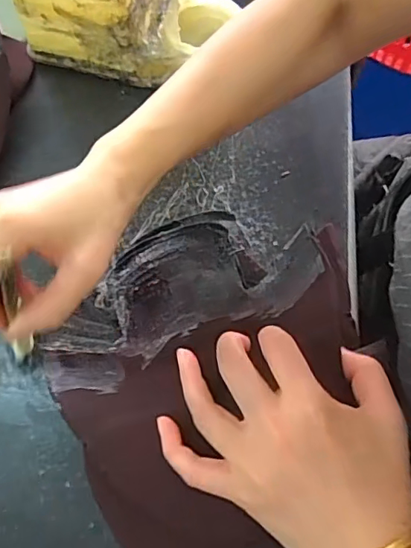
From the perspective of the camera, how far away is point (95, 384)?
32.6 centimetres

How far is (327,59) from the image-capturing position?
31.1 centimetres

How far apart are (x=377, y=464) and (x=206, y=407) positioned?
0.090 meters

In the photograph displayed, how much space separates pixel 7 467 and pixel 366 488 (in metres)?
0.207

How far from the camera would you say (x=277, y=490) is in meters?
0.270

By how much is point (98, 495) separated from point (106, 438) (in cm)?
3.0

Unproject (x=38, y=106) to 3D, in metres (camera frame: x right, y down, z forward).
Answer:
(-0.157, -0.157, 0.425)

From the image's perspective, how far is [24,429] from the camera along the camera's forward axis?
1.070 feet

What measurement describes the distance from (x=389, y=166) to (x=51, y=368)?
0.364 metres

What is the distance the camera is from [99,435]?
31.5 centimetres

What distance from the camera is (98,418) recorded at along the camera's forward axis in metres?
0.319

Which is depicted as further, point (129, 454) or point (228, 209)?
point (228, 209)

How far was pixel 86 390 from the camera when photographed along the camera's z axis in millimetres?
325

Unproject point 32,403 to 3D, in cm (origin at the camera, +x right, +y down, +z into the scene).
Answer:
(-11.5, 8.2, 33.1)

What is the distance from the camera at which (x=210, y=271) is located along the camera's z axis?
0.345 metres

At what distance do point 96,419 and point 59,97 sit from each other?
287mm

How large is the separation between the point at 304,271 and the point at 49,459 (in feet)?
0.669

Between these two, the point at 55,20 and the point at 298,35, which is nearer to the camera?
the point at 298,35

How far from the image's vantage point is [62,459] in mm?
322

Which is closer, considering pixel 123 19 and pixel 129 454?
pixel 129 454

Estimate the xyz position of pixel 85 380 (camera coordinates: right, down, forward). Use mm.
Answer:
(-79, 65, 327)
